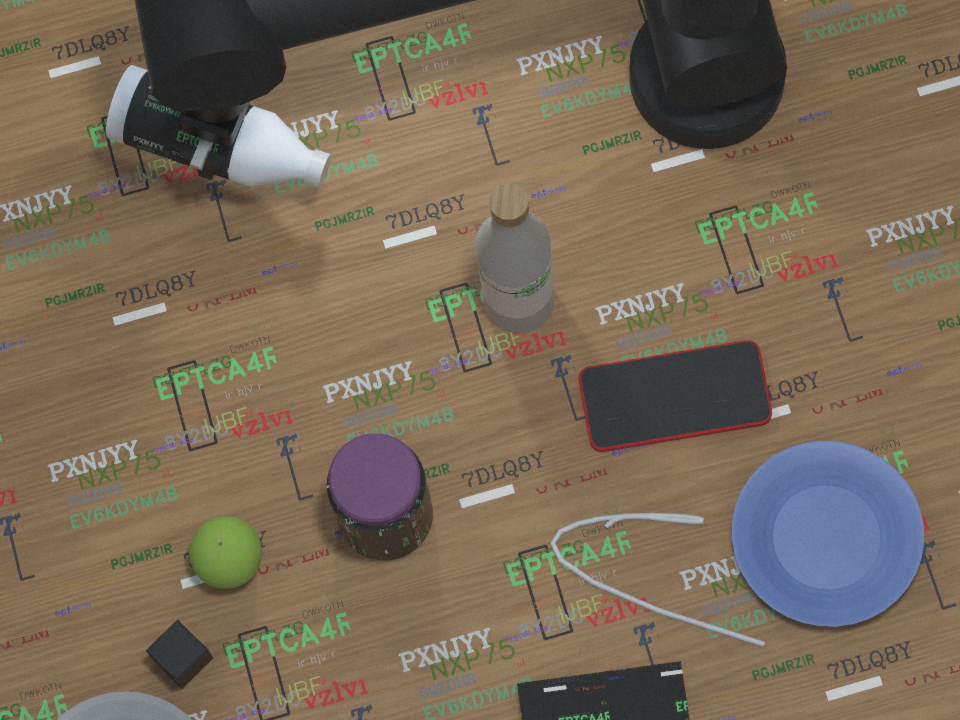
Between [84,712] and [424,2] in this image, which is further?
[84,712]

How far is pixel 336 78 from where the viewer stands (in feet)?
8.152

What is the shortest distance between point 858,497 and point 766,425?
9.8 centimetres

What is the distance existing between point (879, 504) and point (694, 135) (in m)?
0.353

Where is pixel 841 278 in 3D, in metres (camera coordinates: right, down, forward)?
(0.306, -0.069, 2.406)

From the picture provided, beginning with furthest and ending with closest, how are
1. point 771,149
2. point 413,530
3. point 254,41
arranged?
point 771,149 → point 413,530 → point 254,41

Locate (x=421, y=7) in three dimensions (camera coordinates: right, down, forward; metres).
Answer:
(-0.044, -0.264, 2.125)

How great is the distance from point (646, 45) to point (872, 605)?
0.521 m

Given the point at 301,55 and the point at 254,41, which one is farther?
the point at 301,55

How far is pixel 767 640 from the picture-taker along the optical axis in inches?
91.03

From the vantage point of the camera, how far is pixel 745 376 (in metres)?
2.374

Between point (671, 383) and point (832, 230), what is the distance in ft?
0.644

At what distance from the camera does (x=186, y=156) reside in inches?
91.03

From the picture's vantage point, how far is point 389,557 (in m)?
2.333

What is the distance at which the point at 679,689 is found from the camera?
229.2cm

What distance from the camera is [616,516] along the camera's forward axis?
2.346 metres

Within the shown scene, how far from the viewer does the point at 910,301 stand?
2396 millimetres

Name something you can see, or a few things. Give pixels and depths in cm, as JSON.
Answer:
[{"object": "jar", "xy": [380, 496], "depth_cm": 224.0}, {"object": "bottle", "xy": [241, 162], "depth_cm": 234.4}]
